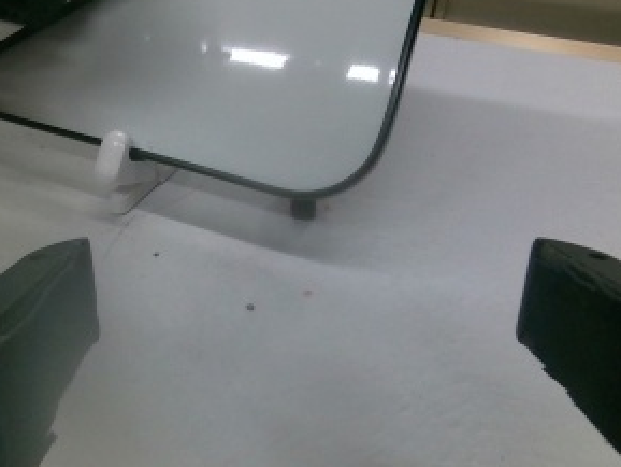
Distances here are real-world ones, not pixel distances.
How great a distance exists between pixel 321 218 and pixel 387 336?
2.36 inches

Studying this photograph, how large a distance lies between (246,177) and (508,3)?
120.1 cm

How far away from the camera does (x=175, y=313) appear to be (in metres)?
0.159

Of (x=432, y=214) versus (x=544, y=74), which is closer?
(x=432, y=214)

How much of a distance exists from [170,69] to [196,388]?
120mm

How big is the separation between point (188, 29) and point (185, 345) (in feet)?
0.392

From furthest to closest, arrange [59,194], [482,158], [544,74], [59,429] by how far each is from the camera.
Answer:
[544,74] > [482,158] > [59,194] > [59,429]

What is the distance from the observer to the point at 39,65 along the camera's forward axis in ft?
0.632

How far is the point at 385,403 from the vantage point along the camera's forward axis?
14.2cm

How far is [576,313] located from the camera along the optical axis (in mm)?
84

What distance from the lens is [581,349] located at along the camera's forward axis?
84mm

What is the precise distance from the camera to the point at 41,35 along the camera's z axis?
19.2 centimetres

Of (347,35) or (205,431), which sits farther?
(347,35)

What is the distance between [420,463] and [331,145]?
10.2 centimetres

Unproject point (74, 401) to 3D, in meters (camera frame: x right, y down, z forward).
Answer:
(-0.071, 0.050, 0.133)

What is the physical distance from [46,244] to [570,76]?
308 mm

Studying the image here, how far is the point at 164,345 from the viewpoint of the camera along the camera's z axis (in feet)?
0.490

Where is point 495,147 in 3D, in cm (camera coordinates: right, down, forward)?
(9.1, -4.3, 24.2)

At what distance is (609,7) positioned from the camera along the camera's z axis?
3.504 ft

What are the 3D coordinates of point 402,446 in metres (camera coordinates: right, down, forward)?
(0.025, 0.059, 0.134)

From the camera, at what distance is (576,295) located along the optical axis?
0.084 m

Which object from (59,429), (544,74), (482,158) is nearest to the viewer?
(59,429)

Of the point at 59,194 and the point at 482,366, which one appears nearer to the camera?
the point at 482,366
